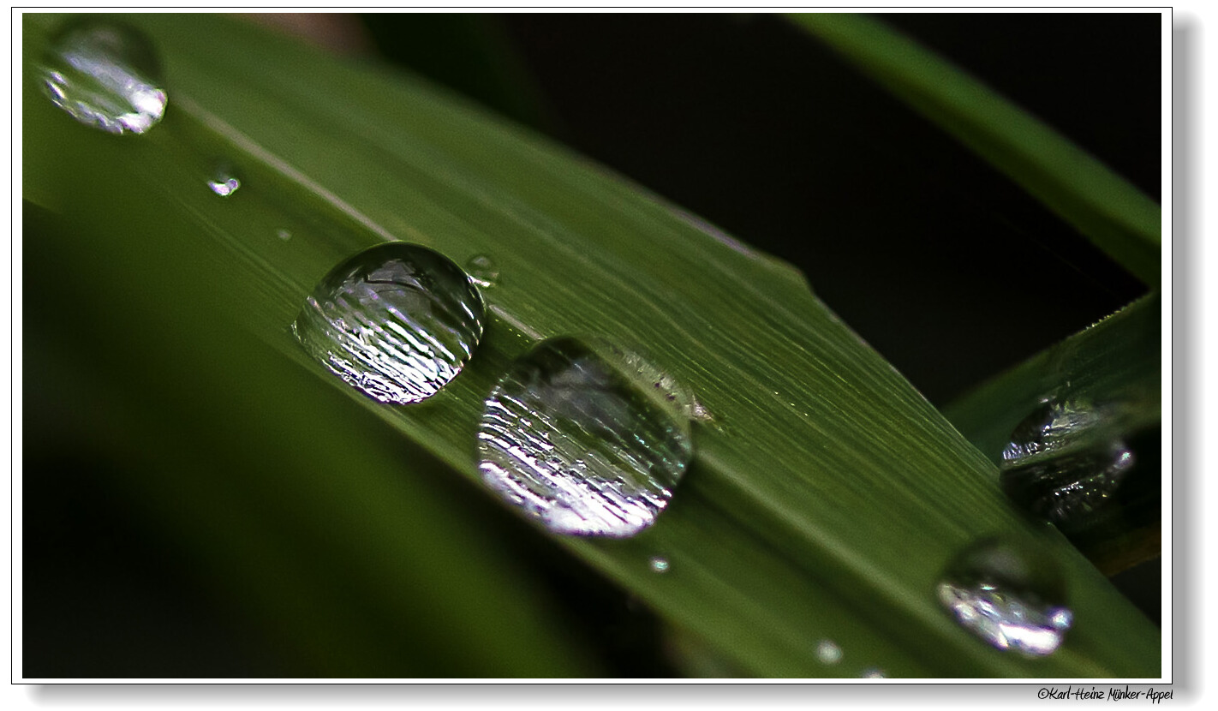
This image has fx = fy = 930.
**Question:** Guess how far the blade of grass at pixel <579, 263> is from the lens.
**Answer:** 19 millimeters

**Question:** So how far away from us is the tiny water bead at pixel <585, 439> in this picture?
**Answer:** 19 millimeters

